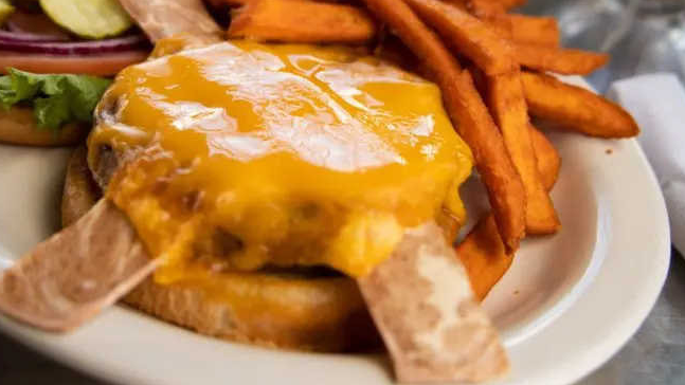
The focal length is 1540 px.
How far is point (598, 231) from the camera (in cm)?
41.2
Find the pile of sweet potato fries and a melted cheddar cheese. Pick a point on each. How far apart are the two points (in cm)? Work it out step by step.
Pile of sweet potato fries: at (371, 11), depth ≈ 45.0 cm
Melted cheddar cheese: at (274, 156), depth ≈ 37.5 cm
Offset in the image plane ≈ 4.8 cm
Depth offset = 45.0 - 37.5 = 7.5 cm
Straight-line distance = √(offset in the image plane² + depth offset²) = √(4.8² + 7.5²) = 8.9 cm
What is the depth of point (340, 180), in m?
0.373
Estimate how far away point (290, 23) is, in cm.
43.4
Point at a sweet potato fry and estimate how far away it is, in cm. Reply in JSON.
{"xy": [443, 75], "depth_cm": 42.9}
